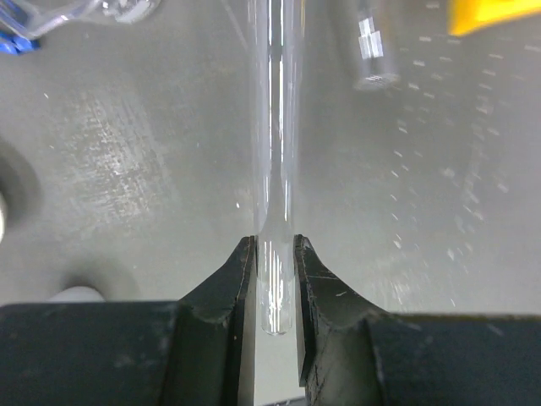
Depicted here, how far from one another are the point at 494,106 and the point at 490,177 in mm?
45

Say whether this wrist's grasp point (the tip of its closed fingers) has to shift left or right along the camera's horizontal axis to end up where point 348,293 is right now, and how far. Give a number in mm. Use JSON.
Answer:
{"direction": "right", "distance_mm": 18}

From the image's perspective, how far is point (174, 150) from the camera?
0.189 m

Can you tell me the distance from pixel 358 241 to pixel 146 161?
144 mm

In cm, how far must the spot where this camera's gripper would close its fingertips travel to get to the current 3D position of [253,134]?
7.1

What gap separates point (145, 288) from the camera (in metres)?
0.228

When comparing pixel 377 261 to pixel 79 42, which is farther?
pixel 377 261

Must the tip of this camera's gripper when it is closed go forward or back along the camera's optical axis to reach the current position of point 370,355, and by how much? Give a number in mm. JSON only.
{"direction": "back", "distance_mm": 114}

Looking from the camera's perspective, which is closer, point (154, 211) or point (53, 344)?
point (53, 344)

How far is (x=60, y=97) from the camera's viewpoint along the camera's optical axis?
0.569 feet

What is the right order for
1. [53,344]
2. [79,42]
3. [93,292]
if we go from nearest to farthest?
[53,344], [79,42], [93,292]

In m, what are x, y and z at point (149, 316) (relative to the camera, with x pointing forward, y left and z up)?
(0.034, 0.013, -0.012)

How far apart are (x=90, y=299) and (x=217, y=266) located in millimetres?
85

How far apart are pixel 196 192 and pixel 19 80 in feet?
0.350

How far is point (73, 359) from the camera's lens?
0.102ft

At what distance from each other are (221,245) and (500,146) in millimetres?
185

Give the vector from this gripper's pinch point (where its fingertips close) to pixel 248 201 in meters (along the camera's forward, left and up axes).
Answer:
(0.056, 0.017, 0.020)

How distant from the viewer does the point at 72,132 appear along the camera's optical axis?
0.181 metres

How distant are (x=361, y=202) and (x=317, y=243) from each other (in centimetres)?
3.9

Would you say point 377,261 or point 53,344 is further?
point 377,261

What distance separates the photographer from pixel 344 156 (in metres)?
0.197

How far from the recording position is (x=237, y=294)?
0.084 m

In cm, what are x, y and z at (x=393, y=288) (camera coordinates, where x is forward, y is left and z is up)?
(24.2, -8.7, -6.3)

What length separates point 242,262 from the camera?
109 millimetres

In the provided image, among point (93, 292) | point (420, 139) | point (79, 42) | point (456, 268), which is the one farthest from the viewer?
point (456, 268)

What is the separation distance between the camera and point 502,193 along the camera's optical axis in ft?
0.702

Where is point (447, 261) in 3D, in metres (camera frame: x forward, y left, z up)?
(0.234, -0.124, -0.042)
